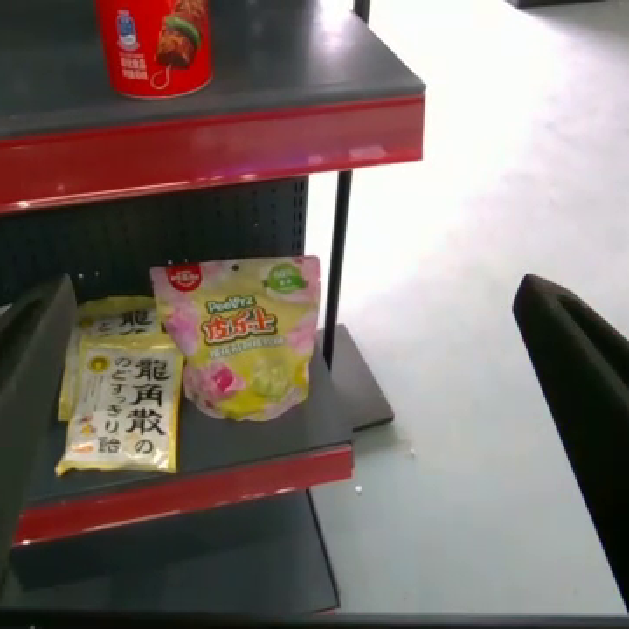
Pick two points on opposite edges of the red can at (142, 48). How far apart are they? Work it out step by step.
Physical span ≈ 6.2 cm
Endpoints: (103, 48), (210, 48)
Span in the image = 210 - 103 = 107 px
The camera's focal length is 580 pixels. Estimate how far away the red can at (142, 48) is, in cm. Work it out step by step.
Depth = focal length × physical span / span in the image = 580 × 6.2 / 107 = 33.6 cm
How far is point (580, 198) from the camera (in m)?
2.03
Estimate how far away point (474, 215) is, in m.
1.94
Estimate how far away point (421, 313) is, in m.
1.62
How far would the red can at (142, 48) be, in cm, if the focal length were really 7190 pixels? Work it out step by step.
Depth = focal length × physical span / span in the image = 7190 × 6.2 / 107 = 416.6 cm
